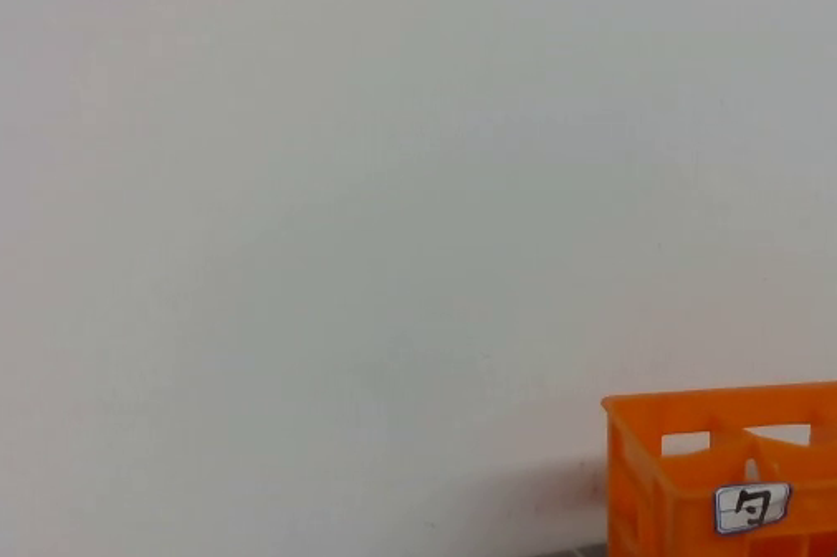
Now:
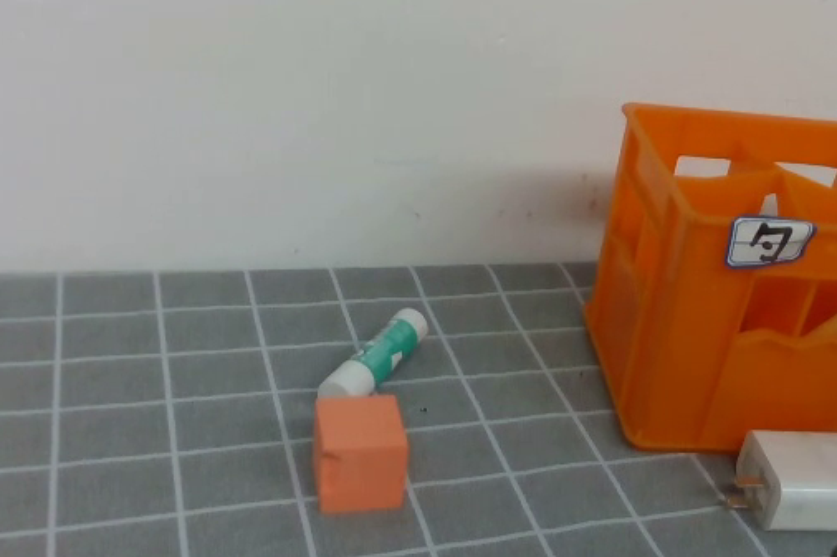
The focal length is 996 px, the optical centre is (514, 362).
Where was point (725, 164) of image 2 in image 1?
[705, 436]
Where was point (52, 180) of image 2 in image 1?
[95, 553]
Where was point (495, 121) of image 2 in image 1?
[492, 430]
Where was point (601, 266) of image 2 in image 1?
[610, 549]
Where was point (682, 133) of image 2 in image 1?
[660, 415]
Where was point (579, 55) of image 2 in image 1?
[557, 361]
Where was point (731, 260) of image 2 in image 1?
[721, 528]
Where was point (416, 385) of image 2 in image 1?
out of view
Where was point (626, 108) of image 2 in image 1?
[604, 402]
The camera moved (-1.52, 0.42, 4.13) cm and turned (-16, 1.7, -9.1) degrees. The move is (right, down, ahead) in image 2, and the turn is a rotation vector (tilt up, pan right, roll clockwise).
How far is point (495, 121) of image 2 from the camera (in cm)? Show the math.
Match in image 1: (492, 430)
Lens distortion: small
Without the rotation = (492, 430) rotated by (16, -1.7, 9.1) degrees = (473, 143)
Parallax in x = 473 − 495 = -22 px
Pixels from centre = 473 − 514 = -41 px
Depth = (focal length × move right − pixels from centre × move ahead) / parallax = (996 × (-1.52) − (-41) × 4.13) / (-22) = (-1513.92 − (-169.33)) / (-22) = -1344.59 / (-22) = 61.1 cm
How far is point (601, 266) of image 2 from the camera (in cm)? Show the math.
Match in image 1: (610, 549)
Lens distortion: small
Without the rotation = (610, 549) rotated by (16, -1.7, 9.1) degrees = (571, 280)
Parallax in x = 571 − 601 = -30 px
Pixels from centre = 571 − 514 = 57 px
Depth = (focal length × move right − pixels from centre × move ahead) / parallax = (996 × (-1.52) − 57 × 4.13) / (-30) = (-1513.92 − 235.41) / (-30) = -1749.33 / (-30) = 58.3 cm
